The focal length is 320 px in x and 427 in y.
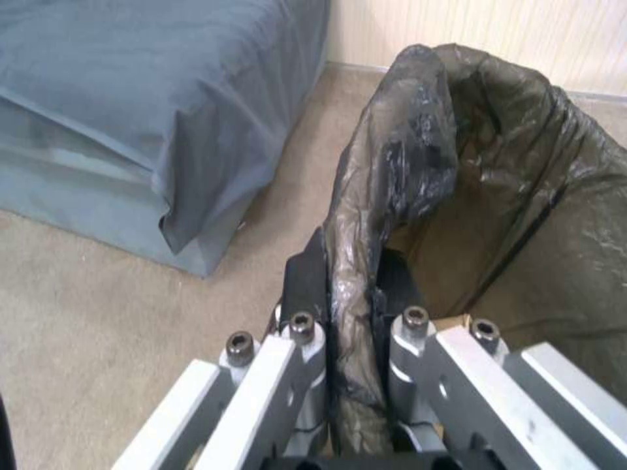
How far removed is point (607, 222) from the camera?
0.582 ft

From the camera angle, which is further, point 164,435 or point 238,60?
point 238,60

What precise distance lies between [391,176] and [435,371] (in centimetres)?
5.7

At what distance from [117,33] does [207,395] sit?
0.562m

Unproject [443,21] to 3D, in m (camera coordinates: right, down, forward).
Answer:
(0.389, -0.494, 0.953)

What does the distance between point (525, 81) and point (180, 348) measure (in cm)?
53.1

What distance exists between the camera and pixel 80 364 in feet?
1.643

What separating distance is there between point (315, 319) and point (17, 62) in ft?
1.857

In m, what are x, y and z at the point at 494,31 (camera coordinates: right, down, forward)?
(0.528, -0.458, 0.923)

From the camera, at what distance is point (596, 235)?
181mm

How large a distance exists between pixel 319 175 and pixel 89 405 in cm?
55.5

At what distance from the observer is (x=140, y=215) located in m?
0.542

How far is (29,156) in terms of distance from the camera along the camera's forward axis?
1.668 feet

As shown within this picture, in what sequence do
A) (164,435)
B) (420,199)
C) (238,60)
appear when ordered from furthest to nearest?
1. (238,60)
2. (420,199)
3. (164,435)

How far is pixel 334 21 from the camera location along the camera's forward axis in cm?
105.6

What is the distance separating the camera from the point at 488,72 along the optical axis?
16.7 cm

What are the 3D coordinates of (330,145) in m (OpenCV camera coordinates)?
(0.045, -0.190, 0.855)

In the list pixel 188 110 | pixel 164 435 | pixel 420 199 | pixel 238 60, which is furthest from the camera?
pixel 238 60

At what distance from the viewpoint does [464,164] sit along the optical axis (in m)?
0.194

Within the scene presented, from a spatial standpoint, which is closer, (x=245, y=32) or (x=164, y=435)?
(x=164, y=435)

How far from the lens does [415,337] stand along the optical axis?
9.7 centimetres

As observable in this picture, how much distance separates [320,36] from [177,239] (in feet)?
2.026
